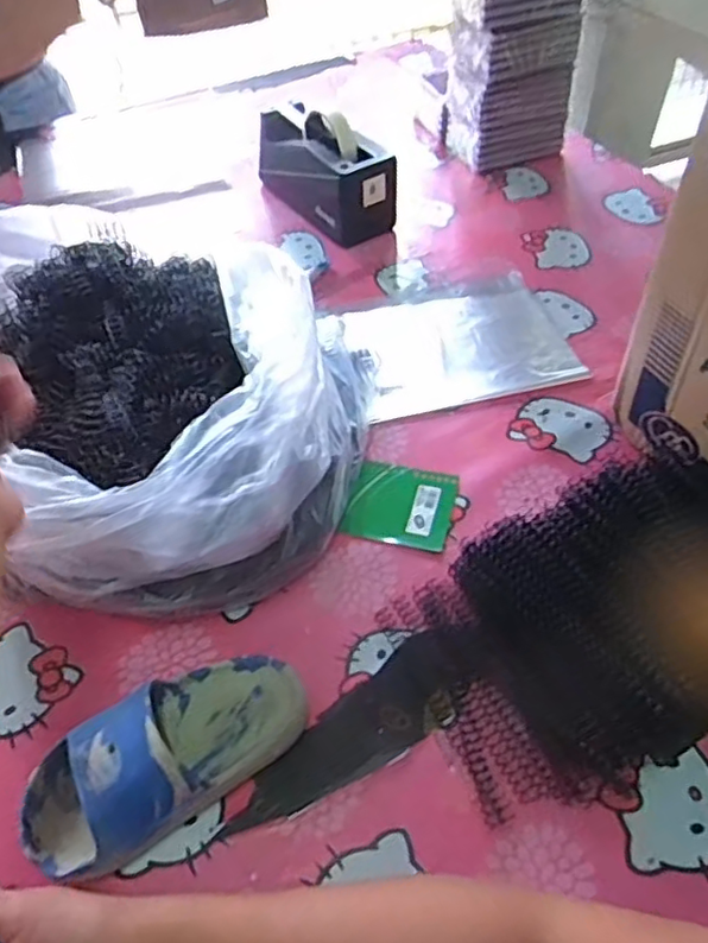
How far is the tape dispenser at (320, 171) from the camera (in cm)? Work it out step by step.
Edge pixels: (259, 124), (396, 221)
Actual size across the view ≈ 19.8 cm
Size in pixels = √((396 - 259)² + (221 - 124)²) = 168 px
Focal length ≈ 730 px
Depth = focal length × actual size / size in pixels = 730 × 19.8 / 168 = 86.0 cm
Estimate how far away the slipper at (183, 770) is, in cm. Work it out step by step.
Edge pixels: (23, 851), (287, 664)
Actual size across the view ≈ 19.5 cm
Size in pixels = √((287 - 23)² + (851 - 664)²) = 324 px
Depth = focal length × actual size / size in pixels = 730 × 19.5 / 324 = 43.9 cm
